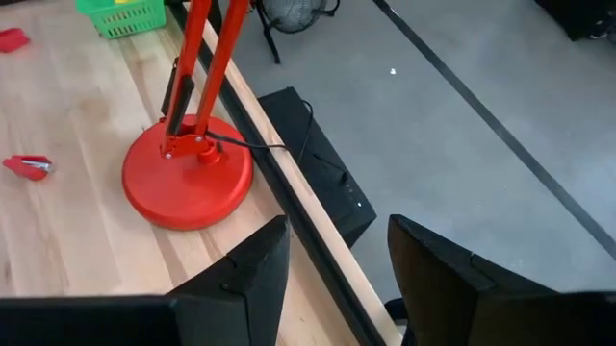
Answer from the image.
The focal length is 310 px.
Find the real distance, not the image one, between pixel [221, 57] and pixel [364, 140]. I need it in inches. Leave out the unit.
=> 49.5
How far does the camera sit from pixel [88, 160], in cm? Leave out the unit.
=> 37.8
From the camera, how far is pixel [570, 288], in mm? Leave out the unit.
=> 1235
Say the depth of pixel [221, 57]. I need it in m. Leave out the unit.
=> 0.249
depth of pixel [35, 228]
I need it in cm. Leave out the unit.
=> 33.7
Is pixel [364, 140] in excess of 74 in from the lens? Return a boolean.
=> false
